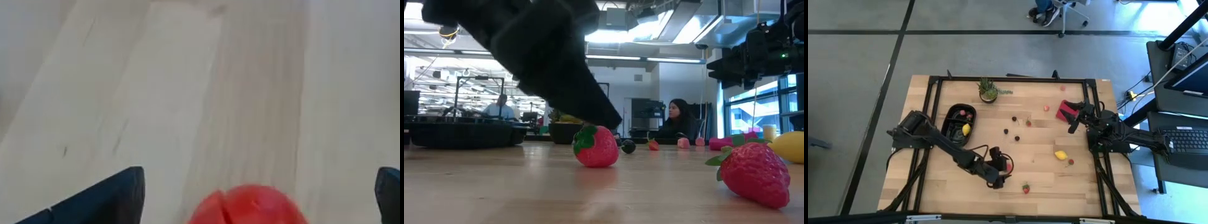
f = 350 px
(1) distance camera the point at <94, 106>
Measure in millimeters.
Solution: The point at <94, 106> sits about 184 mm away.
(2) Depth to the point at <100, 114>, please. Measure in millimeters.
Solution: 181 mm.
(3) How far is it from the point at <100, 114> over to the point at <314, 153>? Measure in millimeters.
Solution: About 106 mm apart.
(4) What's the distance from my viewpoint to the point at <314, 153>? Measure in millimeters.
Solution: Somewhere near 160 mm.
